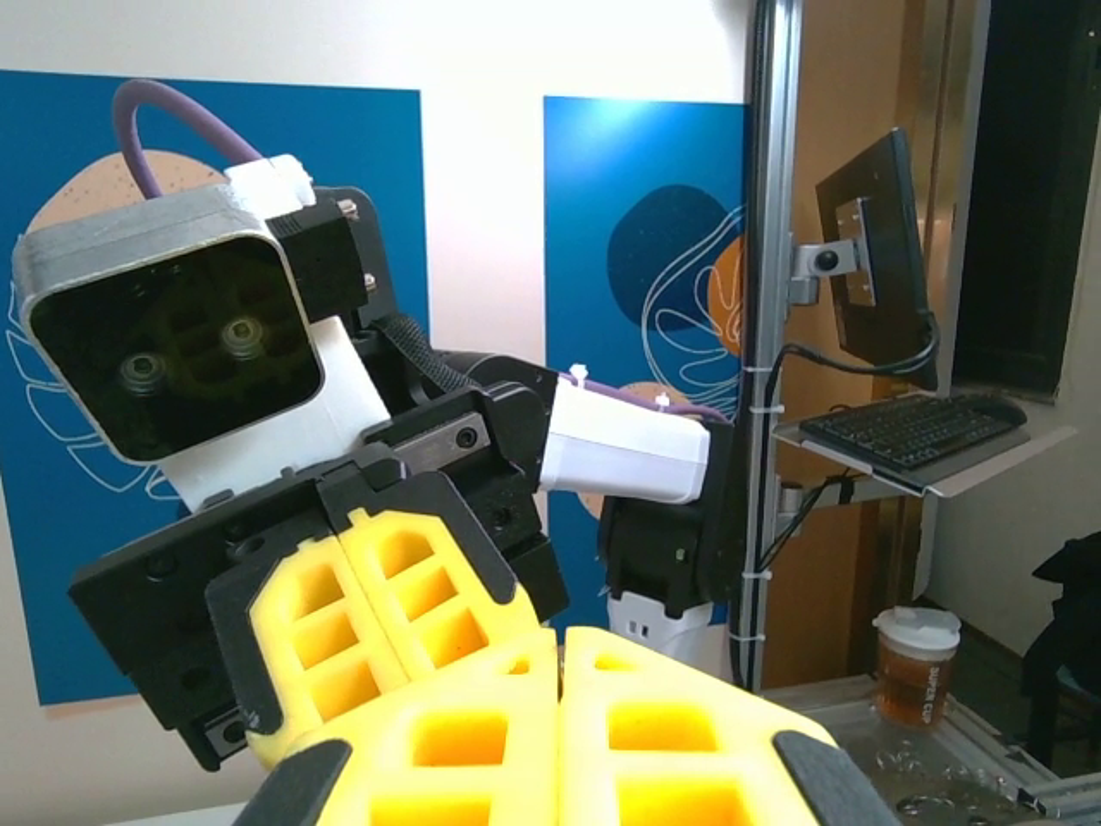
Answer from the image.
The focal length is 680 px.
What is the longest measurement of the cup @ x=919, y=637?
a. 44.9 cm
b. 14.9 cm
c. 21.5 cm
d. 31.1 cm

b.

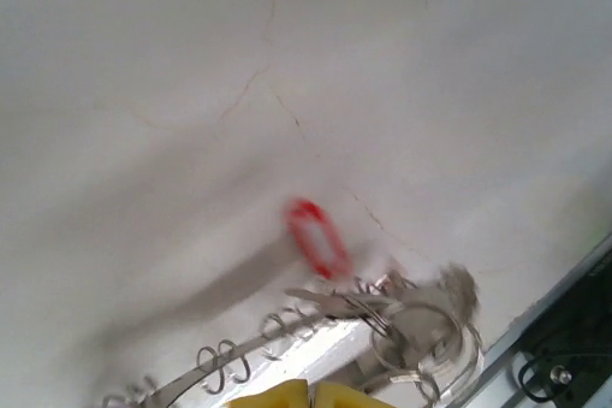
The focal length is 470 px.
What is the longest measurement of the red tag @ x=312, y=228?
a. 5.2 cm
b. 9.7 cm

a.

